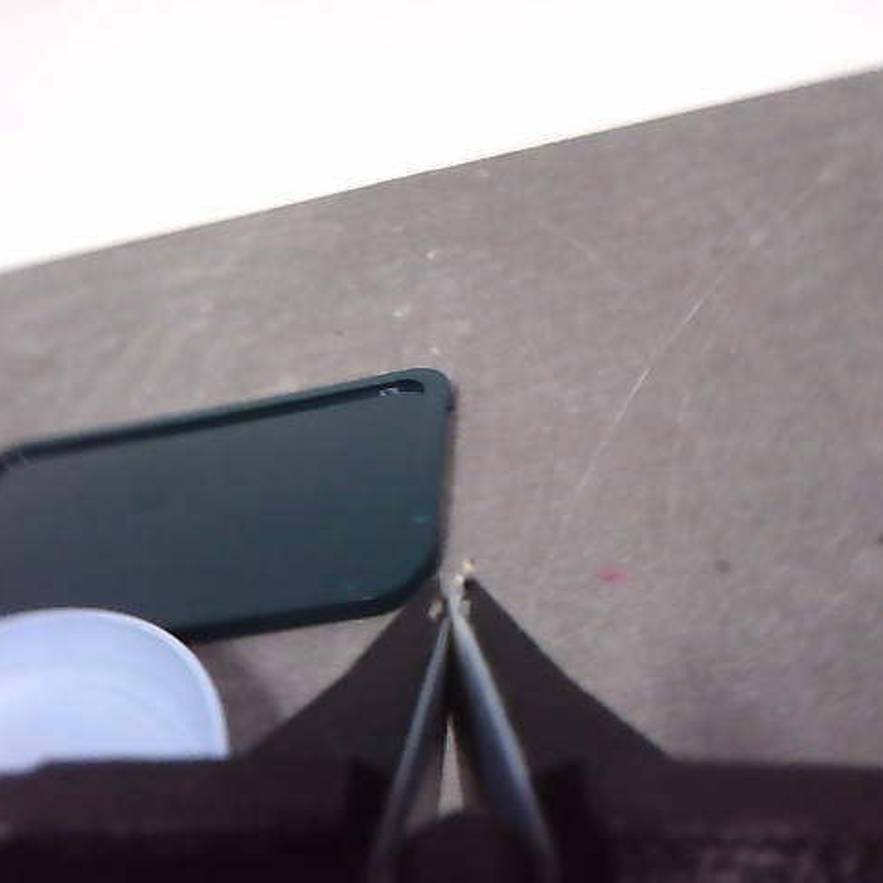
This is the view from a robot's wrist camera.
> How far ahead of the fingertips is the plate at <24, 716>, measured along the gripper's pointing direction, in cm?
Something like 13.7 cm.
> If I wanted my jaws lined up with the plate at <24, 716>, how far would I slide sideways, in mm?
It's 152 mm to the left.
